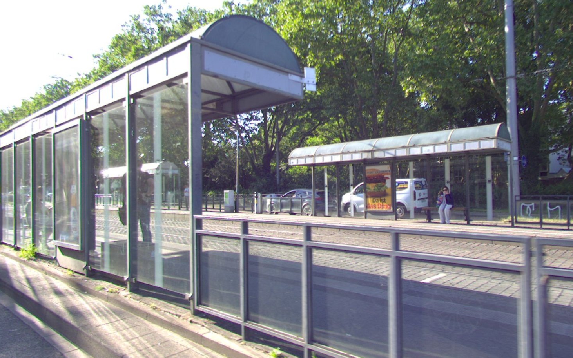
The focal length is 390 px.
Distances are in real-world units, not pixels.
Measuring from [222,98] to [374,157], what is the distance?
8502 millimetres

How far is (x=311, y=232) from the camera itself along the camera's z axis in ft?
45.8

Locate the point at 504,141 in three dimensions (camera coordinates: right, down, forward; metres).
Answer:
(6.52, -1.08, 11.37)

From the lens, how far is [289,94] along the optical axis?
16.0ft

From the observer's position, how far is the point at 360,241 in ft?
37.8

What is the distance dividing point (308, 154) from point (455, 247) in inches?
299

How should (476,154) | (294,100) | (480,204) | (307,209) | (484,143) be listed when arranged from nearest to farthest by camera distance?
(294,100) < (484,143) < (476,154) < (307,209) < (480,204)

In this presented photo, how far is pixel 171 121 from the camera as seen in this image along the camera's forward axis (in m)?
7.24

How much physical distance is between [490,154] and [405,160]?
311 centimetres

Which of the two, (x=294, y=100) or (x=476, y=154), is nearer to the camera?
(x=294, y=100)

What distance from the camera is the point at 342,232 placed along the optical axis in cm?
1325

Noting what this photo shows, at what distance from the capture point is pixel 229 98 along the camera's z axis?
240 inches

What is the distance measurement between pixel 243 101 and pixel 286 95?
81 cm

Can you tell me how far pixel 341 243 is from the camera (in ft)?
36.1

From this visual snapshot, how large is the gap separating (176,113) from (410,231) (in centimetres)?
762

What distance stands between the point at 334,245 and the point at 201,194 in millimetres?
7480

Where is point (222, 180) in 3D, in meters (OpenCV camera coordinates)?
(-6.80, 0.18, 42.08)

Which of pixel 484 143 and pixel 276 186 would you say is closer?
pixel 484 143

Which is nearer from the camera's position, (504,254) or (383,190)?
(504,254)

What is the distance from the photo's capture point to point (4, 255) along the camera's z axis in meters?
8.18

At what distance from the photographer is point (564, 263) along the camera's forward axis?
7516mm

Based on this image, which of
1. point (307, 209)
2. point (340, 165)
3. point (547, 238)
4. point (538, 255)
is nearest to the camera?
point (538, 255)

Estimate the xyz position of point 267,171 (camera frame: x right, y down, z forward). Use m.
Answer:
(-1.89, -0.70, 39.81)
